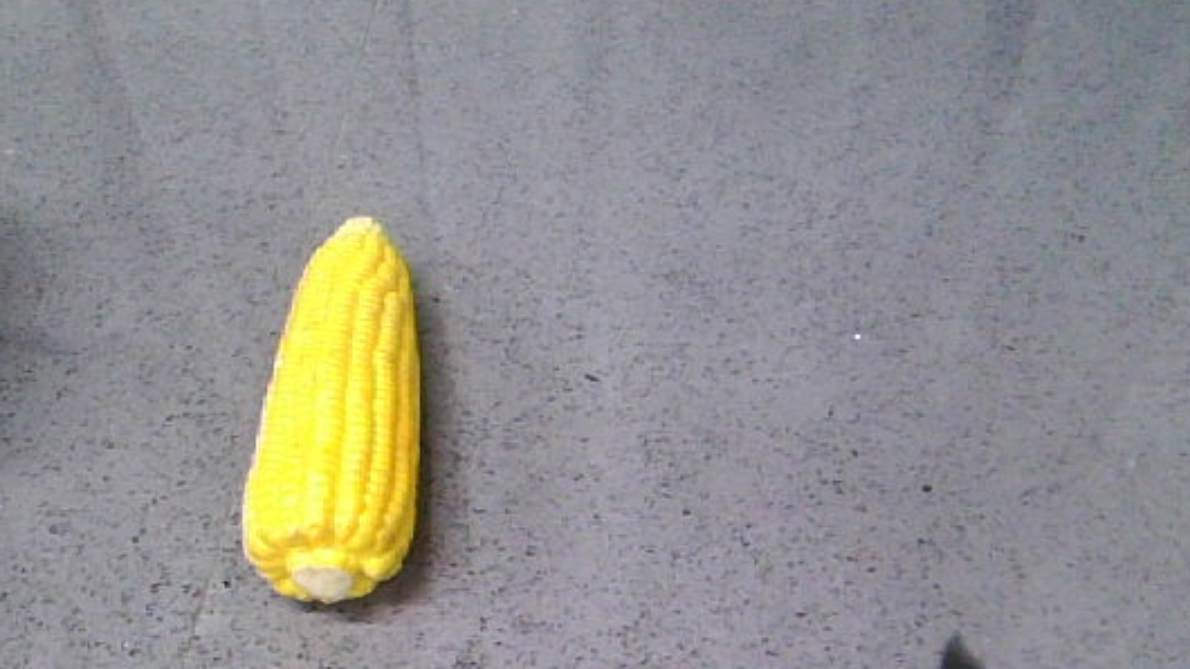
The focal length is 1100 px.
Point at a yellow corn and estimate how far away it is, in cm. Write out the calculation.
Location: (337, 450)
Edges: (265, 405), (417, 414)
Apparent size = √((417 − 265)² + (414 − 405)²) = 152 px
Real size ≈ 4.8 cm
Depth = focal length × real size ÷ apparent size = 1100 × 4.8 ÷ 152 = 34.7 cm
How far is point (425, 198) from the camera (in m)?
0.508
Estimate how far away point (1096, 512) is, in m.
0.370
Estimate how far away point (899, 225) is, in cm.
48.8
